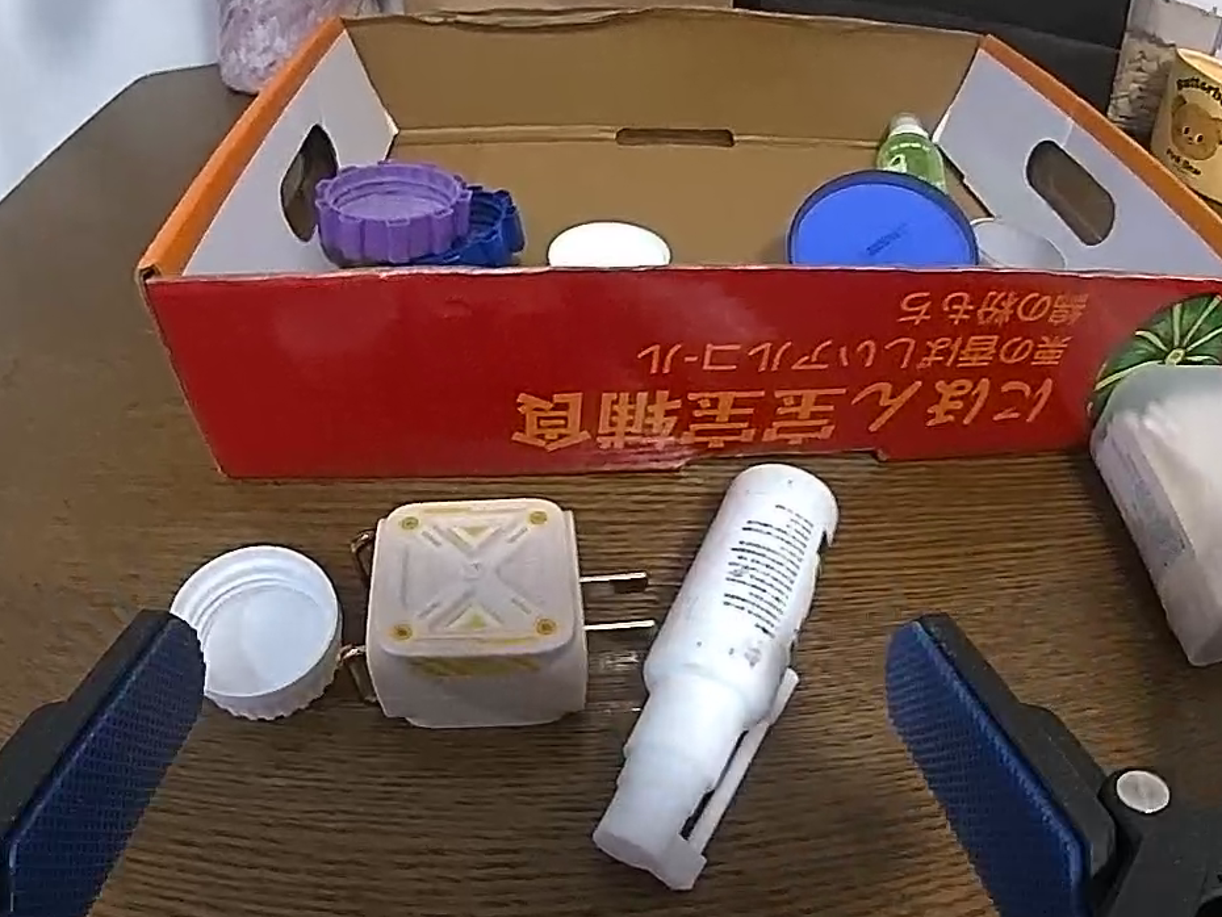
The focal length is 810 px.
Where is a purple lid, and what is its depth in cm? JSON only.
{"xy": [383, 213], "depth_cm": 25.7}
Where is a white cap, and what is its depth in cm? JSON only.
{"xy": [266, 611], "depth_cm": 16.8}
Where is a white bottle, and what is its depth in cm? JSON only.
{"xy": [718, 675], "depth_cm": 14.5}
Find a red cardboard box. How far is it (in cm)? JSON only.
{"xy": [695, 125], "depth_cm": 38.1}
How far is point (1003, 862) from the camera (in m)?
0.066
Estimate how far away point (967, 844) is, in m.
0.076
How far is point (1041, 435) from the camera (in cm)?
21.3
